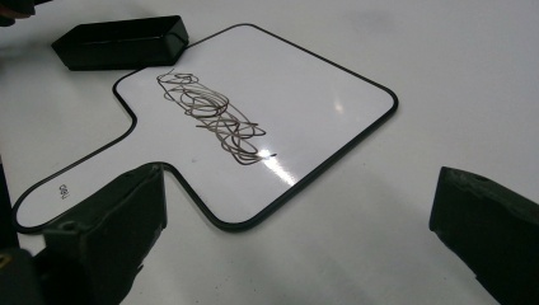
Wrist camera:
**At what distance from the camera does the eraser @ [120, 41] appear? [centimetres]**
25.5 centimetres

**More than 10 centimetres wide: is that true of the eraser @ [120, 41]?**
no

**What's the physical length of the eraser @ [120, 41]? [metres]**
0.131 metres

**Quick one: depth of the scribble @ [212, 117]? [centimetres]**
21.2 centimetres

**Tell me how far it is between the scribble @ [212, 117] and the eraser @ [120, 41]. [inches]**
5.1 inches

